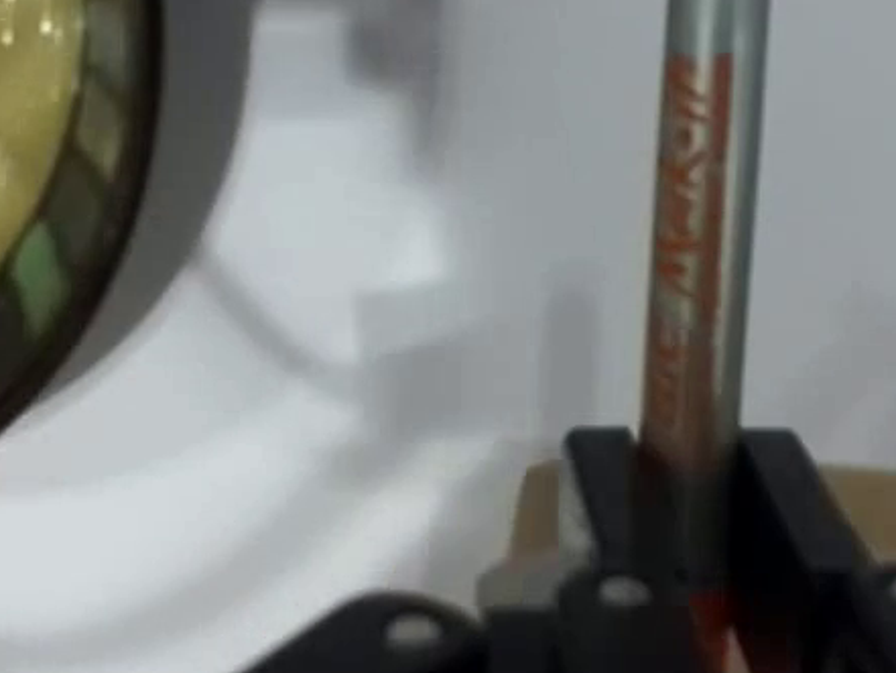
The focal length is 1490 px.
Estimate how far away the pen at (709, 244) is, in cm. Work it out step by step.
Physical size ≈ 1.1 cm
Edges: (651, 240), (750, 247)
Size in pixels = √((750 - 651)² + (247 - 240)²) = 99 px
Depth = focal length · physical size / size in pixels = 1490 · 1.1 / 99 = 16.6 cm
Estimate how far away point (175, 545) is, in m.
0.33
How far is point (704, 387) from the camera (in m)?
0.16
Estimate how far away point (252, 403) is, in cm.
31.0
